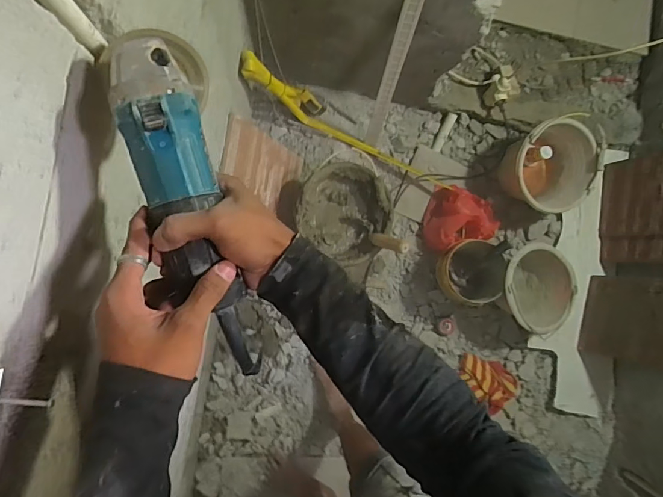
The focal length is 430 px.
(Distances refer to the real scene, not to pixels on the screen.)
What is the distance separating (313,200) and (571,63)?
92.4cm

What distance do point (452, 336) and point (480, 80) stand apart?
31.30 inches

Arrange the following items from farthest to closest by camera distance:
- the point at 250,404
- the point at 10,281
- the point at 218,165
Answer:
the point at 250,404
the point at 218,165
the point at 10,281

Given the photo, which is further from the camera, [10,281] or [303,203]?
[303,203]

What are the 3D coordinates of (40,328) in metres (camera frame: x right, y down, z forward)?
(-0.258, 0.071, 0.394)

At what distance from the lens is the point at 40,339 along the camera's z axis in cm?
39.6

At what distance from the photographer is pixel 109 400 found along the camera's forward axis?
303 mm

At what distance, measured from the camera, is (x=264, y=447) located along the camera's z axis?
126.3cm

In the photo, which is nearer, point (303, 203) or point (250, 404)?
point (303, 203)

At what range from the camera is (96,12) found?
0.411m

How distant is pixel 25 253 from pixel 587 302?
1411 mm

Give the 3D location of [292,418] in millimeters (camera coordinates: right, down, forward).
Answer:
(-111, 506, 1287)

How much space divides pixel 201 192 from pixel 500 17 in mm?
1423

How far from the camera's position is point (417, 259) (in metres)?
1.357

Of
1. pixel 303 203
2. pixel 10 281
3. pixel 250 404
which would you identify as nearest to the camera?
pixel 10 281

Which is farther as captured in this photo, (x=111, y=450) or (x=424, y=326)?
(x=424, y=326)

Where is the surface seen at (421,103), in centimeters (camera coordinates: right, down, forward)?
(27.6, -43.8, 126.8)

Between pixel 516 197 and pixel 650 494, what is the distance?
883 mm

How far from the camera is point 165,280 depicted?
399mm

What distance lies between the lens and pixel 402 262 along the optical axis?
1.347m

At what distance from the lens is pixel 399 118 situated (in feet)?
4.307

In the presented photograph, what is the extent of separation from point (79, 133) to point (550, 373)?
4.506 feet

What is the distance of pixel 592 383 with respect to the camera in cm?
126.4
